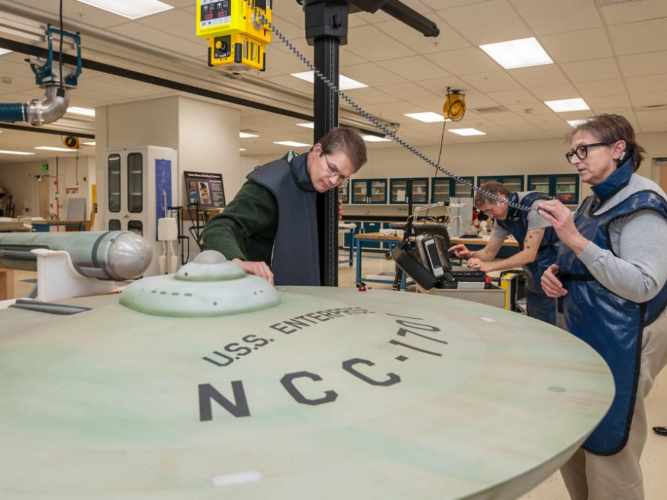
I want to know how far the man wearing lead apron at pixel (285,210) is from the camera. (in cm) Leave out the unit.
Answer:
300.2
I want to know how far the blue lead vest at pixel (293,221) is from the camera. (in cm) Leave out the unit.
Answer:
302.2
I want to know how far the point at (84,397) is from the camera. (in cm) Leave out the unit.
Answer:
161.5
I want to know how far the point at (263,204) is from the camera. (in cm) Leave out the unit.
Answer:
300.6
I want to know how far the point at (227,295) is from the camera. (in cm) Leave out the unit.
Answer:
196.7
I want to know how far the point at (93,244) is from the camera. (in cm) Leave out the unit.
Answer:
253.5
